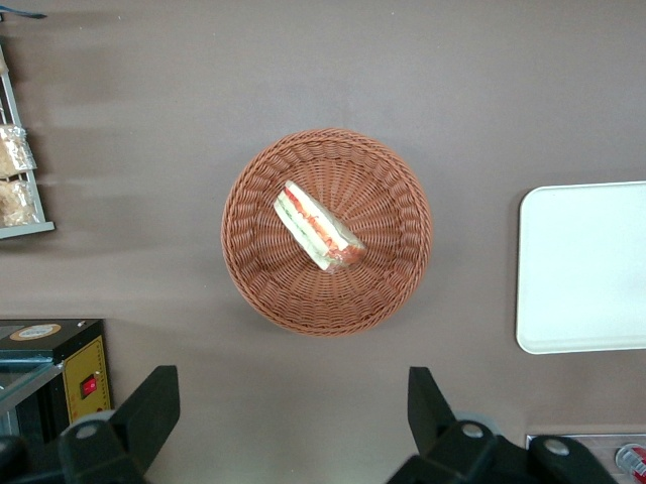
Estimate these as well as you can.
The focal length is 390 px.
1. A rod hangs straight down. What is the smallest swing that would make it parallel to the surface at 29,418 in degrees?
about 78 degrees
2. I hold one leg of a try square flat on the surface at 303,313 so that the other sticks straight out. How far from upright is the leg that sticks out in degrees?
about 54 degrees
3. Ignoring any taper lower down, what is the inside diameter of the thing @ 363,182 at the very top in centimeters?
about 27.4 centimeters
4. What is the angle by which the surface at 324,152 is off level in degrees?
about 61 degrees
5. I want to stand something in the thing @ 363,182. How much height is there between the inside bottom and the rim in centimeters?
about 4.6 centimeters
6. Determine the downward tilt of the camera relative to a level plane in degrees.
about 81 degrees
